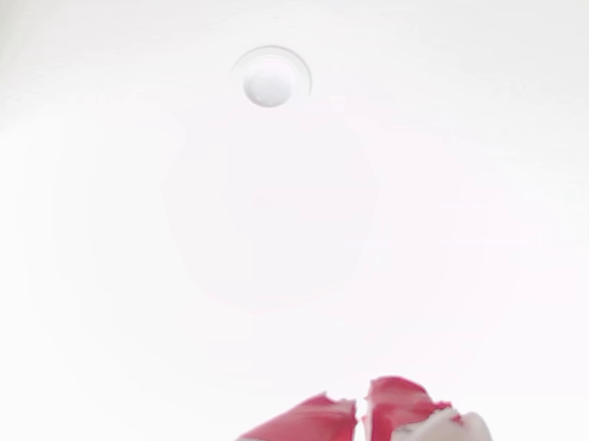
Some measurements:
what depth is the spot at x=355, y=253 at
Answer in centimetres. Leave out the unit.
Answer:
40.6
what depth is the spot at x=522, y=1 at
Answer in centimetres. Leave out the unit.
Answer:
43.3
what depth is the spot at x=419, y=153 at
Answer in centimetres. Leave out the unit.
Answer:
41.6
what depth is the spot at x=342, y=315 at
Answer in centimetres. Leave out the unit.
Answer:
40.0
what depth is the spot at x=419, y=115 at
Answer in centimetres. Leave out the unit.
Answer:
42.0
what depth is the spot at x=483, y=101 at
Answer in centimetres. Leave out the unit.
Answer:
42.1
